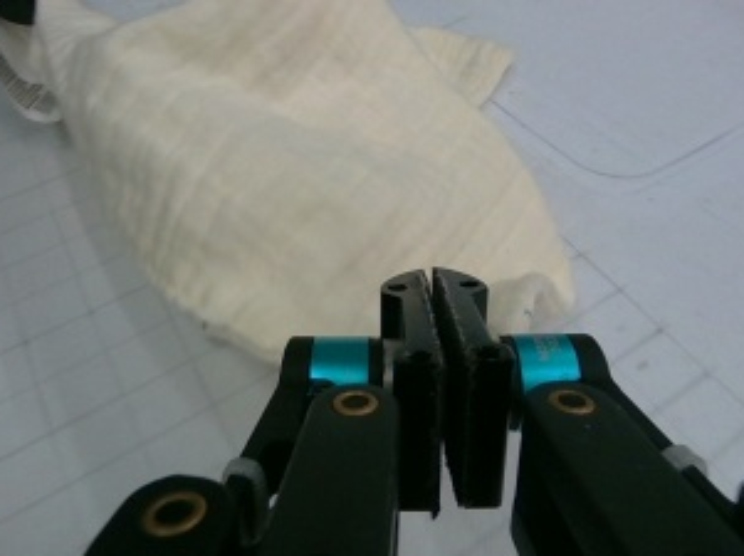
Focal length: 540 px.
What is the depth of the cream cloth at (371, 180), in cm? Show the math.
Real span ≈ 17.2 cm
Edge pixels: (100, 180), (530, 180)
Apparent span = 530 - 100 = 430 px
Distance = focal length × real span / apparent span = 540 × 17.2 / 430 = 21.6 cm
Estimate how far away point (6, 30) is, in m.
0.229
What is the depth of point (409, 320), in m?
0.091
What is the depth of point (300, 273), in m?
0.194
